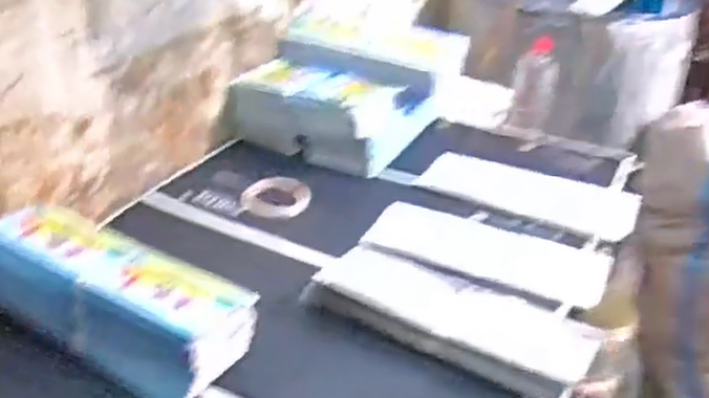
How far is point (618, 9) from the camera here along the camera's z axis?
6.756 ft

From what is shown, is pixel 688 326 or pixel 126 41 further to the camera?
pixel 688 326

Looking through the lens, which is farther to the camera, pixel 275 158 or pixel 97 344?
pixel 275 158

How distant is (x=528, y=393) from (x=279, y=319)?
29.0cm

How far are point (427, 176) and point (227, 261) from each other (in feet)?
1.45

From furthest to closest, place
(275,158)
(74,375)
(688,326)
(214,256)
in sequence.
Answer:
1. (688,326)
2. (275,158)
3. (214,256)
4. (74,375)

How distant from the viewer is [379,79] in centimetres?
143.5

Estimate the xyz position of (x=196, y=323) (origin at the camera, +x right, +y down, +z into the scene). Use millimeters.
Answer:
(-172, 134, 814)

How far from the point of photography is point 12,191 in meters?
0.95

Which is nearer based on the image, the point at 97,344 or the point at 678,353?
the point at 97,344

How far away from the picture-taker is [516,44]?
2.06m

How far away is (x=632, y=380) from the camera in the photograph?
203.3 cm

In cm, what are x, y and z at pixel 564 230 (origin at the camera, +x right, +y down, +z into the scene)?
(31.0, 4.8, 119.3)

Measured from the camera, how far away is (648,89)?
2038mm

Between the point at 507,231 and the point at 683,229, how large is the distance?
3.560 feet

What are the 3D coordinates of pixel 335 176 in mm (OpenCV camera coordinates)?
(-38, -39, 1331)

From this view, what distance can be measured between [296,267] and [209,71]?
443 mm

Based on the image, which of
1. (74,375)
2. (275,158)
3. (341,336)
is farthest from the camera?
(275,158)

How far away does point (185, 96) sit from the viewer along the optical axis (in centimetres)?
123.5

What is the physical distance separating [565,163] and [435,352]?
674 millimetres

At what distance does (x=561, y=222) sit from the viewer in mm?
1211

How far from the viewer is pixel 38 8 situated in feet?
3.08

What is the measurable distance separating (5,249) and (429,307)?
0.50 meters
